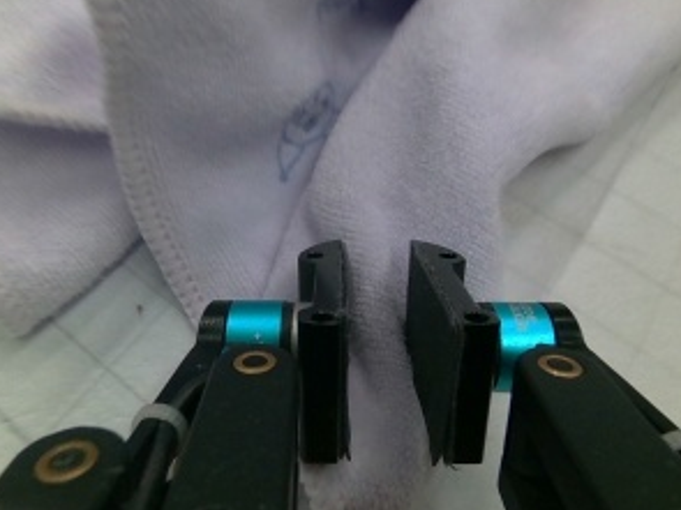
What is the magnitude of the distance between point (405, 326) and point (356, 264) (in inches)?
0.62

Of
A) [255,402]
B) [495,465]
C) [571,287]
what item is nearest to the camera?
[255,402]

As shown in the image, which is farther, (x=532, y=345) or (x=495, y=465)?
(x=495, y=465)

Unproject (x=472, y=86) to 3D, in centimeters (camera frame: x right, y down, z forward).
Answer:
(3.0, -3.9, 11.6)

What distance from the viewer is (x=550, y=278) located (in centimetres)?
12.8

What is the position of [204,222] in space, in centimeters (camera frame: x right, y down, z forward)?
(-2.7, -0.6, 9.8)

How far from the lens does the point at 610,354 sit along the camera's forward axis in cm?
12.0

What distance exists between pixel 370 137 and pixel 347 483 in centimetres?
7.3

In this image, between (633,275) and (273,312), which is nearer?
(273,312)

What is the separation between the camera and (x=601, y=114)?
140 mm

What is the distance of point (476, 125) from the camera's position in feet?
0.362

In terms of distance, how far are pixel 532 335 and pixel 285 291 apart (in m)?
0.049

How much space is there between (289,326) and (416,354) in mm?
24

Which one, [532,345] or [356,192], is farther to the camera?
[356,192]

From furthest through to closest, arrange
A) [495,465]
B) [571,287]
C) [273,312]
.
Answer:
1. [571,287]
2. [495,465]
3. [273,312]

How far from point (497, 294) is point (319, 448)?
1.88 inches

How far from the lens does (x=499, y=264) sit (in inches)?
4.07

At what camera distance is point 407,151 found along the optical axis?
0.370ft

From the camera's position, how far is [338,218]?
0.349 ft

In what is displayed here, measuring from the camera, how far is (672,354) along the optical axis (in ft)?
0.398

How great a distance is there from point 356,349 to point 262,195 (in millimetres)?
39

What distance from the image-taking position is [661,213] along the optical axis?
0.461 ft

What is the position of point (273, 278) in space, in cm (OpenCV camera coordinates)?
(-1.4, 0.5, 10.6)
